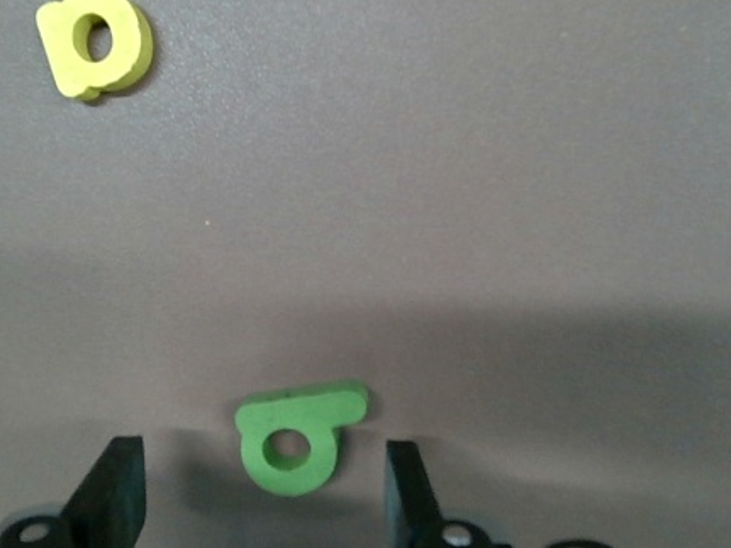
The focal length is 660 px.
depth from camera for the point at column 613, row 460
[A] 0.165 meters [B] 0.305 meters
A
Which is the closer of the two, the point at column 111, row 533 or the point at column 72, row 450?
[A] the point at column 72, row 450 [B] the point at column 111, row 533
B
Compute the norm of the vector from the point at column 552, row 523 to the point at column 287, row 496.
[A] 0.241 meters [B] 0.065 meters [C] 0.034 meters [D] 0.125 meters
B
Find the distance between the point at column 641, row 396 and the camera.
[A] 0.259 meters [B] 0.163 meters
B
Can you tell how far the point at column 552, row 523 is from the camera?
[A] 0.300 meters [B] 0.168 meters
B
